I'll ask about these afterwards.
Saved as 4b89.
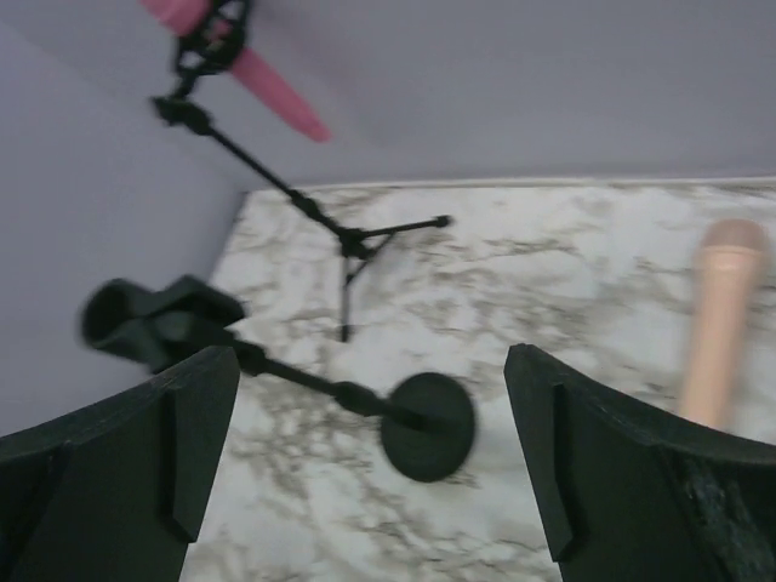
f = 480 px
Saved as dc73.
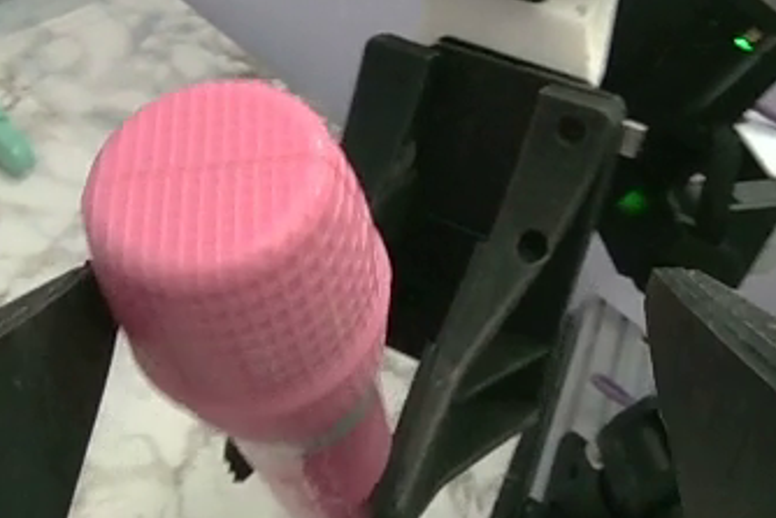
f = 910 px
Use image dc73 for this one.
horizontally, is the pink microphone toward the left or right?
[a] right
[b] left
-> b
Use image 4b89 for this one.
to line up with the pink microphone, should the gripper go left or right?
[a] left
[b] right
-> a
